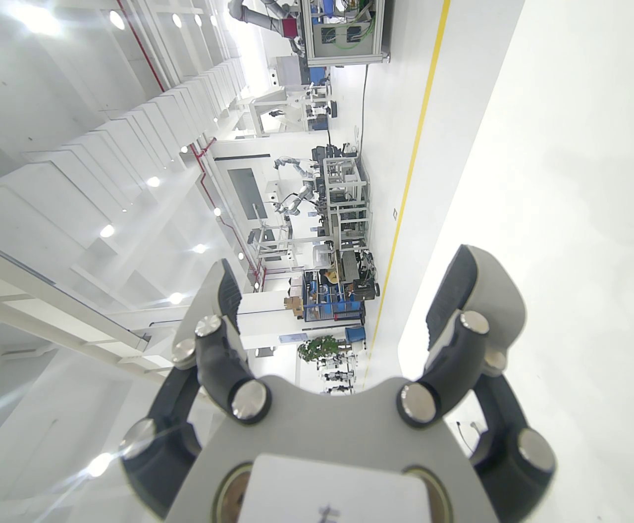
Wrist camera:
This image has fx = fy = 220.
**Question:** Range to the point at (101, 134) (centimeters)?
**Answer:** 264.0

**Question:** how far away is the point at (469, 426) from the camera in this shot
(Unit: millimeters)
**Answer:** 388

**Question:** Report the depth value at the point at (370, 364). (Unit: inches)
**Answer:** 214.6

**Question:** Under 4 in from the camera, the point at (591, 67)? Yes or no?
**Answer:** No.

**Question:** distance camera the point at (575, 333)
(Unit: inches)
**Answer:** 8.0

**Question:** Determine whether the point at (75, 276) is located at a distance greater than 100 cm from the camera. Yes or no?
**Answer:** Yes.

